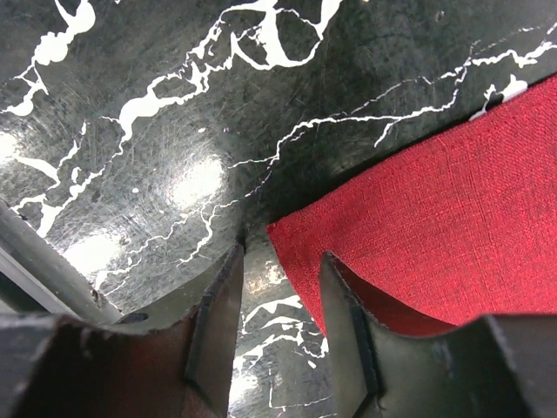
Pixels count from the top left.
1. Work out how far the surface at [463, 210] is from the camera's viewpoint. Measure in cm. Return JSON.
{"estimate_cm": 14.3}
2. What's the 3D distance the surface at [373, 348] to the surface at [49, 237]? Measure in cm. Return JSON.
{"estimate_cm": 15.2}
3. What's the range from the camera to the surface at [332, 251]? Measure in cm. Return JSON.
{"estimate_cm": 15.1}
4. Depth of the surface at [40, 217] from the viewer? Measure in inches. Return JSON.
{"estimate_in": 5.8}
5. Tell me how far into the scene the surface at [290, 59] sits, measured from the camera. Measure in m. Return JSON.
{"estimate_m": 0.119}
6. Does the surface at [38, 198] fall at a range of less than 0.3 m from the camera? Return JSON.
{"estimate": true}
